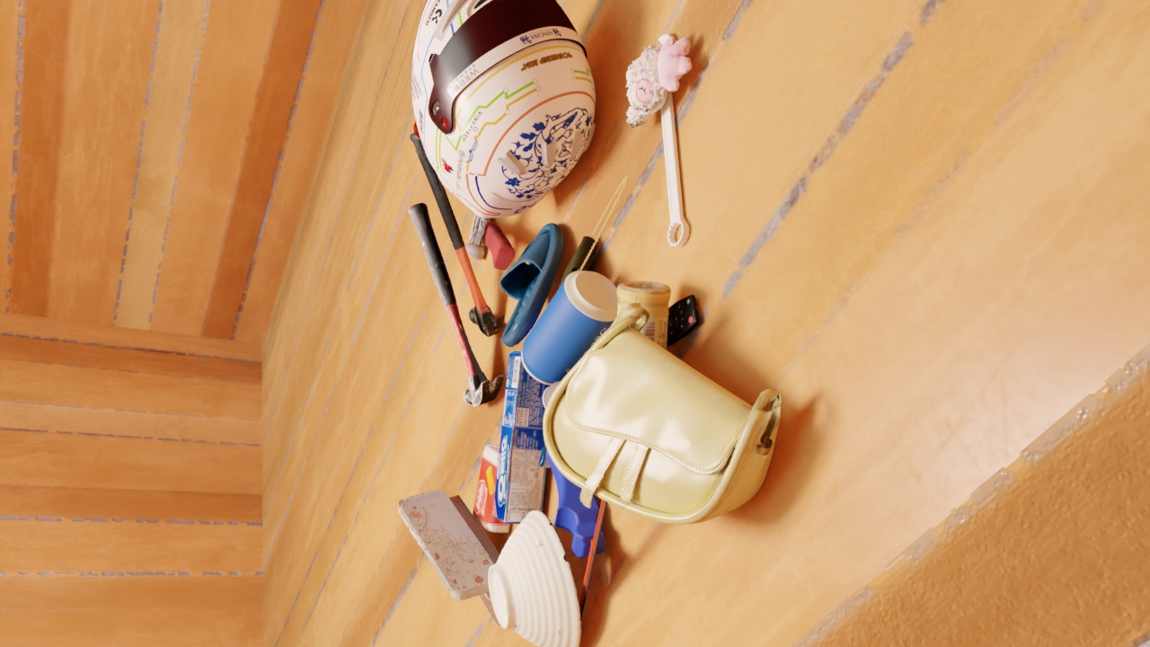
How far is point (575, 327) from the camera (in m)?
0.978
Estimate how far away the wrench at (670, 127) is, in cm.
94.4
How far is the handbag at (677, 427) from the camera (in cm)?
77.6
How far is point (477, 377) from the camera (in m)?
1.254
